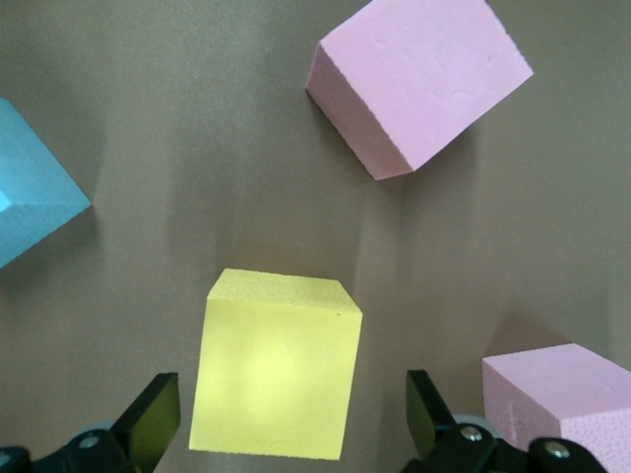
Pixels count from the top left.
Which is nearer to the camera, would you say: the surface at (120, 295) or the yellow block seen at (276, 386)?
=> The yellow block seen at (276, 386).
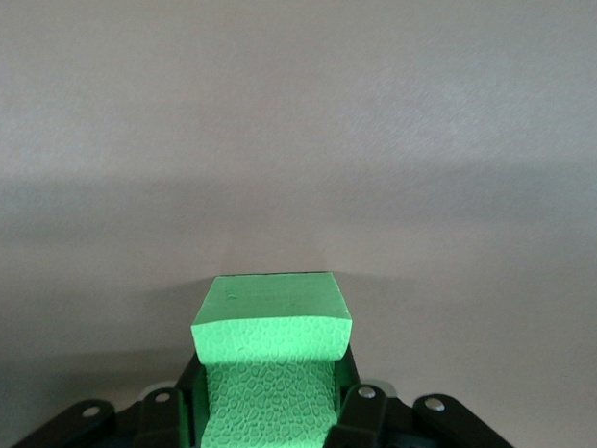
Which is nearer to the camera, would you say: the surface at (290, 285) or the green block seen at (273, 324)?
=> The green block seen at (273, 324).
